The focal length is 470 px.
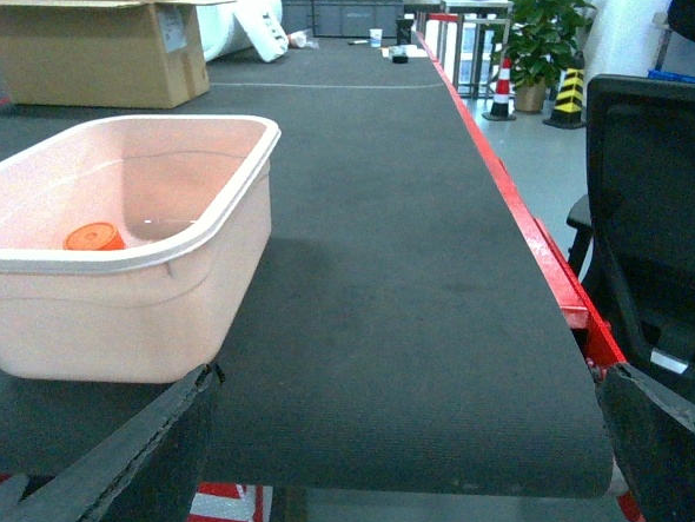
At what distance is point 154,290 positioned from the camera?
31.7cm

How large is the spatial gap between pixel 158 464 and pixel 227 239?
32.7 centimetres

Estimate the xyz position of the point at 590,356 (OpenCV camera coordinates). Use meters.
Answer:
(0.245, 0.097, 0.463)

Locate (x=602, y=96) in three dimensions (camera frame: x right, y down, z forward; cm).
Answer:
(44.2, -28.7, 80.2)

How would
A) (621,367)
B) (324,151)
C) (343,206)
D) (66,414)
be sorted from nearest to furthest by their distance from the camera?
(621,367) → (66,414) → (343,206) → (324,151)

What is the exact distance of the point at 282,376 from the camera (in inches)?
15.83

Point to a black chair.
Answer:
(663, 213)

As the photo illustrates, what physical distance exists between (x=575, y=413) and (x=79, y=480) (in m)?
0.38

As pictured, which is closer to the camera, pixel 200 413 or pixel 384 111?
pixel 200 413

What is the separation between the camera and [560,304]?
0.49 m

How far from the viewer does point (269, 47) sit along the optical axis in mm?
1964

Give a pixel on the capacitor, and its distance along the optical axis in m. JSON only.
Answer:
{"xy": [94, 237], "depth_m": 0.438}

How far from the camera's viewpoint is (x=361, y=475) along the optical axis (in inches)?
14.06

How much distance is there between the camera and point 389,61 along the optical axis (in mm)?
2021

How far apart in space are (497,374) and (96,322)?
31.7cm

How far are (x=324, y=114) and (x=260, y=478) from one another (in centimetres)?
99.5

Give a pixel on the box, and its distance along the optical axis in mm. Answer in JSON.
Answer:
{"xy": [121, 319], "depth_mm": 334}

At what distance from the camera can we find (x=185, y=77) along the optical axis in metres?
1.31

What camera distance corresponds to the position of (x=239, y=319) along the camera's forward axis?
0.47 metres

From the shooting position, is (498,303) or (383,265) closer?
(498,303)
